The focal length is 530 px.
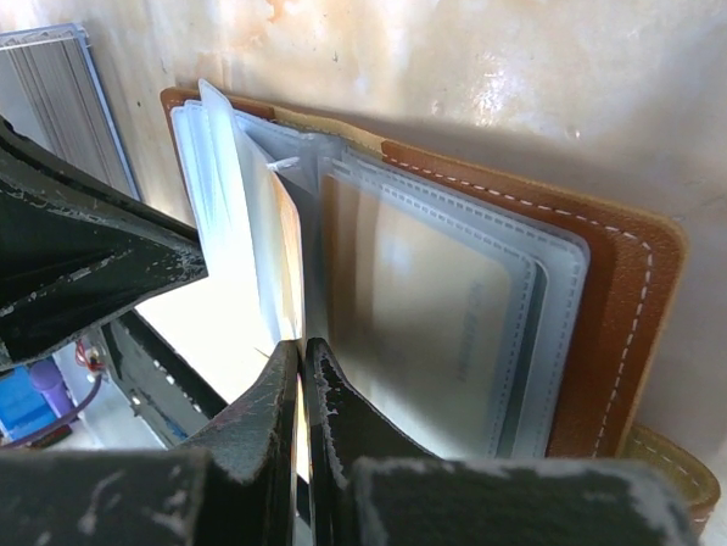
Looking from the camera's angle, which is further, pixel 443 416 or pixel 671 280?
pixel 443 416

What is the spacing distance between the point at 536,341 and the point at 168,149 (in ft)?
0.520

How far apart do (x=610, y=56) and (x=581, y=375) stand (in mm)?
55

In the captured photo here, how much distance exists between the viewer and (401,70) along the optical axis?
0.108m

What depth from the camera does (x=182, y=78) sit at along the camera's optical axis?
170 millimetres

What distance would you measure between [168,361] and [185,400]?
31mm

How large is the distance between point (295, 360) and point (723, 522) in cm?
8.9

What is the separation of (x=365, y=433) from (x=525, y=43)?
0.068 m

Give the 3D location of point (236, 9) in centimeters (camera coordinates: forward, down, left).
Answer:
(13.6, -6.9, 3.3)

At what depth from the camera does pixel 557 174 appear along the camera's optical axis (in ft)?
0.312

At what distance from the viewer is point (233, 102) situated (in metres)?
0.150

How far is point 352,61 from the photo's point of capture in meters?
0.117

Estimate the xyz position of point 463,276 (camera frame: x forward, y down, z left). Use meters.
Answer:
(0.110, 0.001, -0.020)

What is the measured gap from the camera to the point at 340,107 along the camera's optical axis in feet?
0.410

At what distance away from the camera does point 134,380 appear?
41.8 cm

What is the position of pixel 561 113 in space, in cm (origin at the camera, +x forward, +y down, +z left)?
(9.0, -2.6, -3.3)

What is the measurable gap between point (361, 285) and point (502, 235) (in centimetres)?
4.6

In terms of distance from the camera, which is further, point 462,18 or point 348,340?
point 348,340

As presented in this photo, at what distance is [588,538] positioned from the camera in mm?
32

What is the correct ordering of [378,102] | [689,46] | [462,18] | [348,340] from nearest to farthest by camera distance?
[689,46] < [462,18] < [378,102] < [348,340]

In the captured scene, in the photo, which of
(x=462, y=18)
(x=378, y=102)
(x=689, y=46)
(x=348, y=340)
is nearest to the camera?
(x=689, y=46)

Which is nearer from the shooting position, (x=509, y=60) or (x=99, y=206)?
(x=509, y=60)

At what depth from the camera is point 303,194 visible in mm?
133
